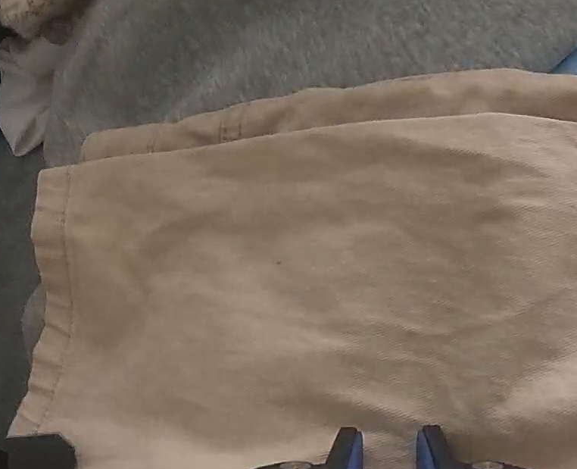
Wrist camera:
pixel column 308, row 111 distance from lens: 208 millimeters
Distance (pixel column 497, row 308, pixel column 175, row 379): 103 millimeters
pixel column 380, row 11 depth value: 235 millimeters
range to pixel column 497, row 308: 142 millimeters
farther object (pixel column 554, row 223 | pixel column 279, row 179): pixel column 279, row 179
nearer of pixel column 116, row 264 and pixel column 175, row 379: pixel column 175, row 379
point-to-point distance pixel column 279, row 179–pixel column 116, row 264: 68 millimeters
